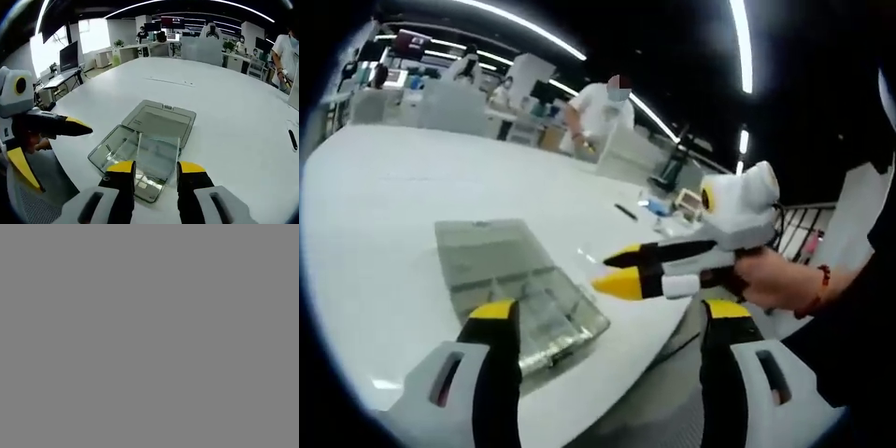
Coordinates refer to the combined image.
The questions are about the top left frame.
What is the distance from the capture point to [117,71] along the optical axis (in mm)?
830

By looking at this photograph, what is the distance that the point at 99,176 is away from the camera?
7.88 inches

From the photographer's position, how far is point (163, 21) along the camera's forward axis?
2.23 m

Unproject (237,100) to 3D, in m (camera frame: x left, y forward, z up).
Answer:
(-0.400, 0.380, 0.053)

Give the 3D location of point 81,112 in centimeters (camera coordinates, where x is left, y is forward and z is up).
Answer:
(29.0, 40.9, -0.3)

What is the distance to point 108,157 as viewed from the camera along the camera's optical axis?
0.24m

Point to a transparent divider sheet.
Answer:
(157,151)

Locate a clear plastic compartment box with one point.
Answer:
[113,148]

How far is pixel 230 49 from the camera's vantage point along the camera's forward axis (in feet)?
6.81

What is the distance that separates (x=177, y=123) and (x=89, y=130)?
0.20 m

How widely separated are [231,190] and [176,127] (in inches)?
8.13

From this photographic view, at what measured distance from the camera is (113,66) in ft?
13.00

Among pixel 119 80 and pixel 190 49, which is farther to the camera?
pixel 190 49

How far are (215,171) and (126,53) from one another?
14.397ft

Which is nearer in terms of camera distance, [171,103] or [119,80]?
[171,103]

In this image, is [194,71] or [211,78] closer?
[211,78]

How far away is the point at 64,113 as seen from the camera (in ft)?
1.38

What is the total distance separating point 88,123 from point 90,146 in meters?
0.11

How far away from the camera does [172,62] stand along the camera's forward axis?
0.92 metres

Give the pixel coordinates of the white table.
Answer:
(227, 115)
